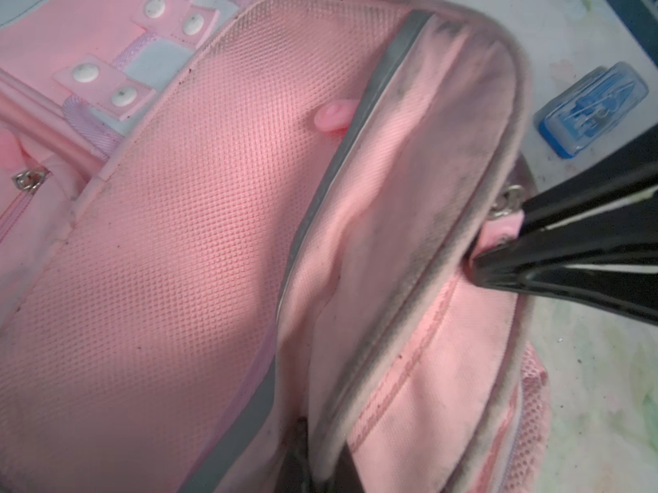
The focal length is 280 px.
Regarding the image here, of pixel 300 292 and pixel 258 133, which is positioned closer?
pixel 300 292

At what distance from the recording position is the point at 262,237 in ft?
0.365

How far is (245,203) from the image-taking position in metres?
0.114

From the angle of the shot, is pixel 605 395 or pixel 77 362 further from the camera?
pixel 605 395

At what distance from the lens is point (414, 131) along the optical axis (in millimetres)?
101

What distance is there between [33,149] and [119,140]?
52 mm

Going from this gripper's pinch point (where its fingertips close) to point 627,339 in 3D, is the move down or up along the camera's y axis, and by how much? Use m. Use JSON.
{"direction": "down", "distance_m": 0.023}

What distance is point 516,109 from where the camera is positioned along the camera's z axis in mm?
84

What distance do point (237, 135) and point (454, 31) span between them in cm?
9.0

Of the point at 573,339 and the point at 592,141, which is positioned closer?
the point at 573,339

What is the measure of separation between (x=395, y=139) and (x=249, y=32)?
9.4 centimetres

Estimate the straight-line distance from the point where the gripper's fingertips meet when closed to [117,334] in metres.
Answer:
0.078

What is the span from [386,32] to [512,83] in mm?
64

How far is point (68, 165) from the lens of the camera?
0.430 ft

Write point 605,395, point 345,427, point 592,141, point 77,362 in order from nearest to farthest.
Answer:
point 345,427, point 77,362, point 605,395, point 592,141

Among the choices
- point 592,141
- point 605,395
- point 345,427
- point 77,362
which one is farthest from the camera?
point 592,141

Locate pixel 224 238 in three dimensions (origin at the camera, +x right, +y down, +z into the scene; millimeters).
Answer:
(-42, -2, 109)

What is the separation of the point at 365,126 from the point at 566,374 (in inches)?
10.90

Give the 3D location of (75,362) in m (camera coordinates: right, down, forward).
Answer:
(-0.094, 0.040, 0.094)

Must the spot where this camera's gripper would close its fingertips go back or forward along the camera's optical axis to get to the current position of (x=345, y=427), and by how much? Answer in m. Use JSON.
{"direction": "back", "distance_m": 0.018}

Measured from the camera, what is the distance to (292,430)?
0.090 metres

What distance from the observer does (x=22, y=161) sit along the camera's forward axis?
133mm

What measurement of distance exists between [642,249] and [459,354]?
0.178 ft

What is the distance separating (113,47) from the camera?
154 millimetres

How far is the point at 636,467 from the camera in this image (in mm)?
231

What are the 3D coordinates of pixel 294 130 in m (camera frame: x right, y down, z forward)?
(-0.016, -0.047, 0.125)

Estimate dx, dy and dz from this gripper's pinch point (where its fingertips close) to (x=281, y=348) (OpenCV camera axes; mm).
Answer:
(-12, -24, 6)
